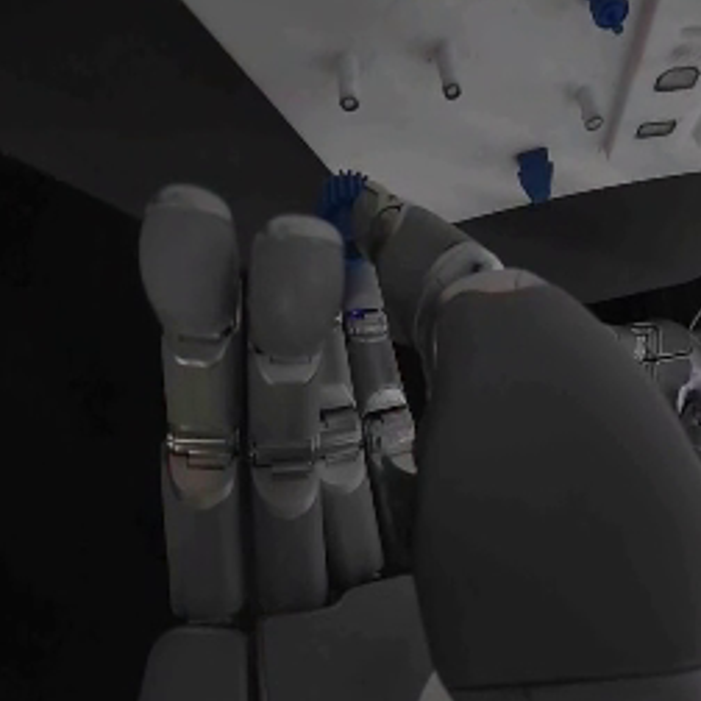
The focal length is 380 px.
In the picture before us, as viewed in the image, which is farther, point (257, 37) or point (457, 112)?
point (457, 112)

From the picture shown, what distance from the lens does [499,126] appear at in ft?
0.558

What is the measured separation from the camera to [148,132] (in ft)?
0.520

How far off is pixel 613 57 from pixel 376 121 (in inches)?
4.50

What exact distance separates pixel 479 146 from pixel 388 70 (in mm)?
73

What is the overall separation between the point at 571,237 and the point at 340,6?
0.292 m

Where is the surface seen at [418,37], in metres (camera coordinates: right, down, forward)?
(0.021, -0.097, 0.123)

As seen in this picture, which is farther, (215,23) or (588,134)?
(588,134)

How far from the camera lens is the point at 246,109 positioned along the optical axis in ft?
0.514

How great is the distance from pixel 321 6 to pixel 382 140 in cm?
7.6

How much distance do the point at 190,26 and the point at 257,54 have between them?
2.7 centimetres

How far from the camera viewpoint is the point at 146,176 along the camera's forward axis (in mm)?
188

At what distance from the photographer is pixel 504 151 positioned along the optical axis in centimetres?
18.9

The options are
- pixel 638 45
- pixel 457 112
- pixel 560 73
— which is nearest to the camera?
pixel 638 45

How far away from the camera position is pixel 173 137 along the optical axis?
0.166 m

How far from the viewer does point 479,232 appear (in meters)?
0.290

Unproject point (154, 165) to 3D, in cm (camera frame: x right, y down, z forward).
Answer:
(-10.8, -7.7, 18.2)

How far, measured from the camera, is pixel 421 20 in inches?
4.56

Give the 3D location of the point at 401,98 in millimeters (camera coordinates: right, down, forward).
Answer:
(20, -92, 154)

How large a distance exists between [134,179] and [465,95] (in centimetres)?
17.8

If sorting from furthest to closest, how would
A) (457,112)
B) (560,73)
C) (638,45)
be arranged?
(457,112), (560,73), (638,45)

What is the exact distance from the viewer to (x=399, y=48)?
0.421 feet

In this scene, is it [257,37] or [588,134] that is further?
[588,134]
